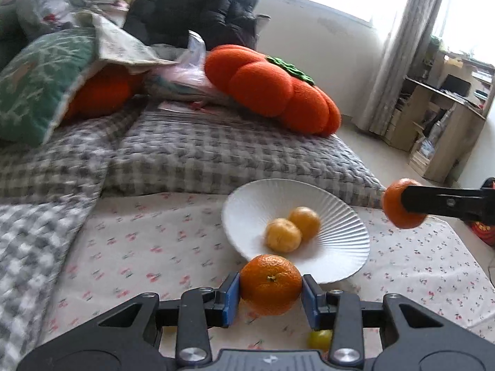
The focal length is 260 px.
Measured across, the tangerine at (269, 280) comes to 3.4cm.
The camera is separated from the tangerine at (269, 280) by 13.7cm.
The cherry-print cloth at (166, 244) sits 32.9cm from the camera.
